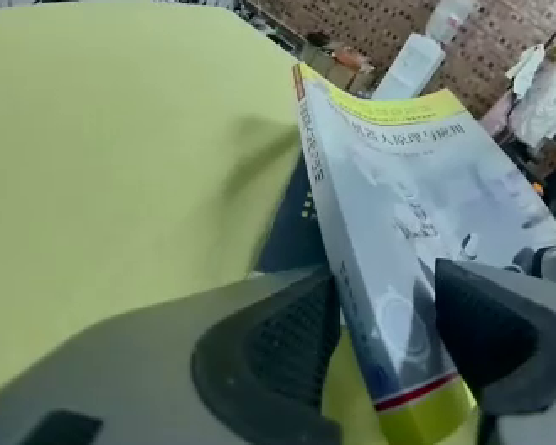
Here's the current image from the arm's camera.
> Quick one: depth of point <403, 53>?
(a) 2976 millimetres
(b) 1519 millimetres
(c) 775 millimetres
b
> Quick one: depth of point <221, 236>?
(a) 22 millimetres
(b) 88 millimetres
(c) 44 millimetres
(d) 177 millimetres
d
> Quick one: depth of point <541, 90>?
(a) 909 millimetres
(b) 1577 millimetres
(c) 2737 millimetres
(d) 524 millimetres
a
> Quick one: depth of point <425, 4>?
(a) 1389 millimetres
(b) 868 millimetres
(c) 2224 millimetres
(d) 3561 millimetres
a
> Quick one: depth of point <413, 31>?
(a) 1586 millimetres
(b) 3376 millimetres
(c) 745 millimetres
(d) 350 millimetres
a
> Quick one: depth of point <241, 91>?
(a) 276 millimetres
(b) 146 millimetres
a
